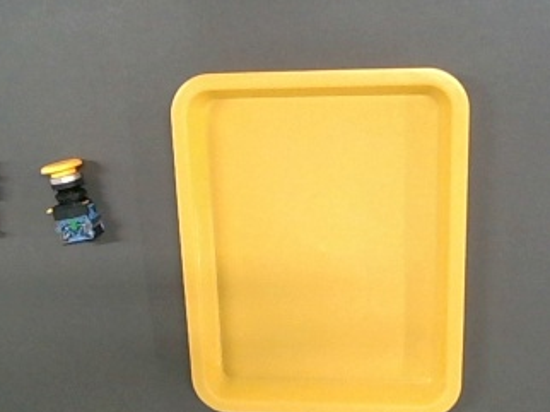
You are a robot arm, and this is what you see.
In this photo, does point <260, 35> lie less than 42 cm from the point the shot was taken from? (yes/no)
no
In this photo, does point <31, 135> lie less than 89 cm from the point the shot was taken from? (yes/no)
yes
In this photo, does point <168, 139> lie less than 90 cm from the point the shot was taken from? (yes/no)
yes
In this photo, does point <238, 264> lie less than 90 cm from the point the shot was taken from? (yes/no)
yes
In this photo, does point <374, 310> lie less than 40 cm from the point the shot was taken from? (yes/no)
no
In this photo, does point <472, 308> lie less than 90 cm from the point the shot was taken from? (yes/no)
yes
